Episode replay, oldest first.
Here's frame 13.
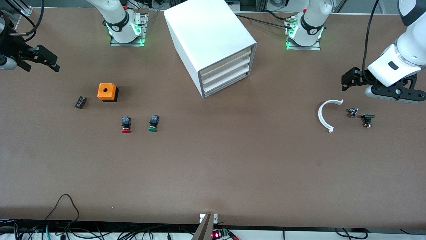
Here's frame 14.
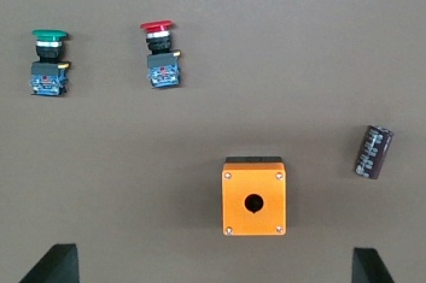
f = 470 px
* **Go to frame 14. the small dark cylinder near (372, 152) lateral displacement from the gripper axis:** right: 0.162 m
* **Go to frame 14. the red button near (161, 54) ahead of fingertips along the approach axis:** 0.394 m
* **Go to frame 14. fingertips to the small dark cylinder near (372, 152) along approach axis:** 0.396 m
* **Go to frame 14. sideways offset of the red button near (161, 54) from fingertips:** left: 0.090 m
